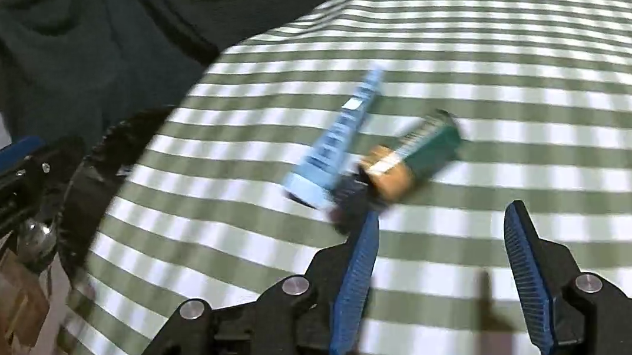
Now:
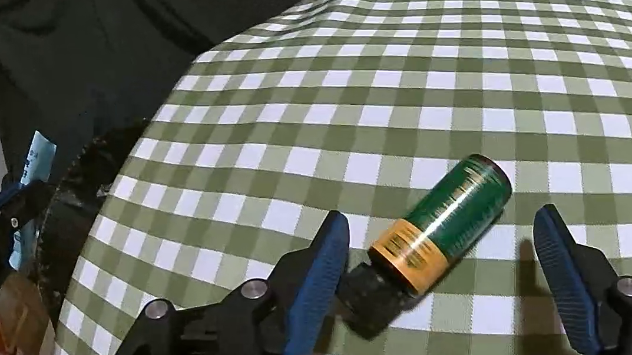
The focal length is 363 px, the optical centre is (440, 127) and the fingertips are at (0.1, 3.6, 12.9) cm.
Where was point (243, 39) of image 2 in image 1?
[250, 49]
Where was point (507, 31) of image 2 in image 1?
[480, 44]
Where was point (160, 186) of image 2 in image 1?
[173, 174]
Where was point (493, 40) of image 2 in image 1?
[468, 52]
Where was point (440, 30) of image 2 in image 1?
[422, 44]
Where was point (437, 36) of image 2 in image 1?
[418, 49]
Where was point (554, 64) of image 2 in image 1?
[516, 76]
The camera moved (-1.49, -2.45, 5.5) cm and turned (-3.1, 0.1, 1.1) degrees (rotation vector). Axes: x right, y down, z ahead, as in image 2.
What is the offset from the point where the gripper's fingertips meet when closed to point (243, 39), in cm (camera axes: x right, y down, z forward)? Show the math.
Match in image 1: (250, 49)
Lens distortion: too large to triangulate
Depth by eye: about 24.1 cm
Right of the camera: about -15.0 cm
Down from the camera: about -6.7 cm
Offset = (right, down, depth) - fingertips = (-15.0, -6.7, 24.1) - (0.1, 3.6, 12.9) = (-15.1, -10.3, 11.2) cm
Between the fingers? no
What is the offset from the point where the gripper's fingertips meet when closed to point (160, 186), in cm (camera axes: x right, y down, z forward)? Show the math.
Match in image 1: (173, 174)
Lens distortion: too large to triangulate
Depth by eye: about 14.7 cm
Right of the camera: about -14.8 cm
Down from the camera: about 3.2 cm
Offset = (right, down, depth) - fingertips = (-14.8, 3.2, 14.7) - (0.1, 3.6, 12.9) = (-14.9, -0.4, 1.8) cm
Between the fingers? no
